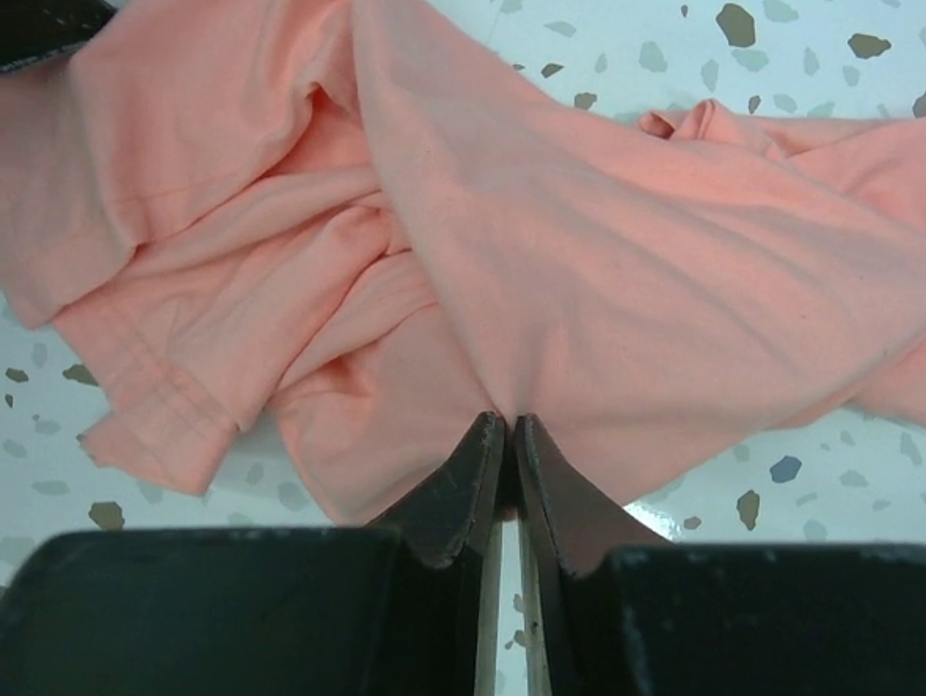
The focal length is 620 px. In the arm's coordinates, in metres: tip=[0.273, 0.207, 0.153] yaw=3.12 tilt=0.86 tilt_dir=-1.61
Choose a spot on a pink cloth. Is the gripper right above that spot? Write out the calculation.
Pink cloth: at (288, 200)
Going straight down, the gripper lands at: (505, 384)
Error right in the image ≈ -0.091 m
Error up in the image ≈ 0.078 m
Image right, in the arm's axes = (cos(yaw), sin(yaw)) = (cos(3.12), sin(3.12)) = (-1.000, 0.022)
Image up, in the arm's axes = (-sin(yaw), cos(yaw)) = (-0.022, -1.000)
Move = error right × image right + error up × image up = -0.091 × (-1.000, 0.022) + 0.078 × (-0.022, -1.000) = (0.089, -0.080) m
New position = tip + move = (0.273, 0.207) + (0.089, -0.080) = (0.362, 0.127) m
Length of the move = √(0.089² + (-0.080)²) = 0.120 m
Lined up (within 0.02 m)? 0.120 ≥ 0.02, so no
